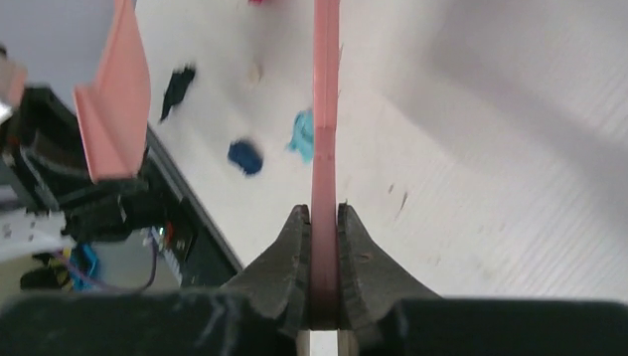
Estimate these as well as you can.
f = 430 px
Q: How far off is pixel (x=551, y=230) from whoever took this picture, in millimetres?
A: about 280 millimetres
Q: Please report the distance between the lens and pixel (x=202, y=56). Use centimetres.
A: about 58.5 centimetres
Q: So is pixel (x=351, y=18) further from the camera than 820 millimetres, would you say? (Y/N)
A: N
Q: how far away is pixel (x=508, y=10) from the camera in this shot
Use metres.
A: about 0.282 metres
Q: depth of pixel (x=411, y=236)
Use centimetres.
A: about 36.4 centimetres
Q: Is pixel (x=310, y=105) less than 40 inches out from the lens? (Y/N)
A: Y
